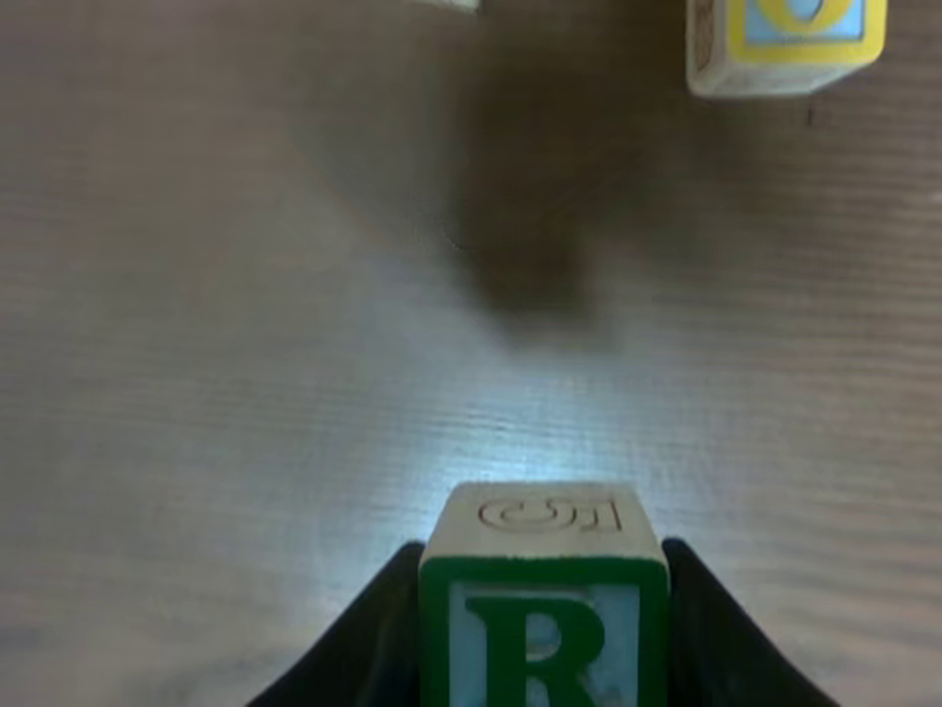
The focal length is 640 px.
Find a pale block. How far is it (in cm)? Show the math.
Location: (546, 578)
Edges: (420, 595), (666, 595)
Apparent size = 666 - 420 = 246 px
Real size ≈ 2.9 cm
Depth = focal length · real size / apparent size = 640 · 2.9 / 246 = 7.5 cm
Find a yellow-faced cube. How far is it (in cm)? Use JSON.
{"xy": [772, 48], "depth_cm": 11.8}
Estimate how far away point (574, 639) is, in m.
0.07
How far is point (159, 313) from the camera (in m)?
0.16
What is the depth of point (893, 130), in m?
0.15
